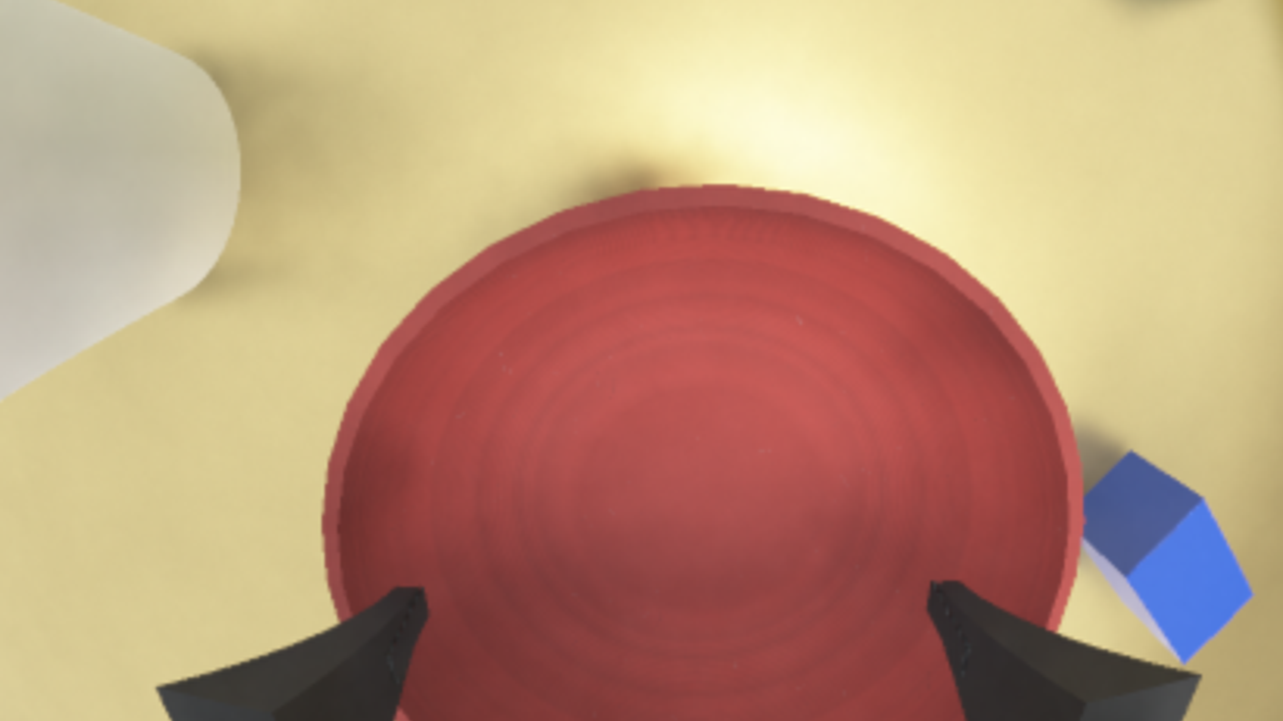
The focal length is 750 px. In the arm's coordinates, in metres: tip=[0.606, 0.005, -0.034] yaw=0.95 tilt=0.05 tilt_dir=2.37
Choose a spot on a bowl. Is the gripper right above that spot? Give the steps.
Bowl: at (700, 497)
Going straight down, the gripper lands at: (675, 518)
Error right in the picture ≈ 0.005 m
Error up in the picture ≈ 0.005 m
Picture right, in the arm's axes = (cos(yaw), sin(yaw)) = (cos(0.95), sin(0.95)) = (0.582, 0.813)
Picture up, in the arm's axes = (-sin(yaw), cos(yaw)) = (-0.813, 0.582)
Move = error right · picture right + error up · picture up = 0.005 · (0.582, 0.813) + 0.005 · (-0.813, 0.582) = (-0.001, 0.007) m
Goal = tip + move = (0.606, 0.005) + (-0.001, 0.007) = (0.605, 0.012) m
Length of the move = √((-0.001)² + 0.007²) = 0.007 m
Lined up (within 0.02 m)? 0.007 < 0.02, so yes
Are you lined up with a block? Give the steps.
Block: at (1162, 554)
Going straight down, the gripper lands at: (675, 518)
Error right in the picture ≈ 0.101 m
Error up in the picture ≈ -0.003 m
Picture right, in the arm's axes = (cos(yaw), sin(yaw)) = (cos(0.95), sin(0.95)) = (0.582, 0.813)
Picture up, in the arm's axes = (-sin(yaw), cos(yaw)) = (-0.813, 0.582)
Move = error right · picture right + error up · picture up = 0.101 · (0.582, 0.813) + (-0.003) · (-0.813, 0.582) = (0.061, 0.080) m
Goal = tip + move = (0.606, 0.005) + (0.061, 0.080) = (0.667, 0.085) m
Length of the move = √(0.061² + 0.080²) = 0.101 m
Lined up (within 0.02 m)? 0.101 ≥ 0.02, so no
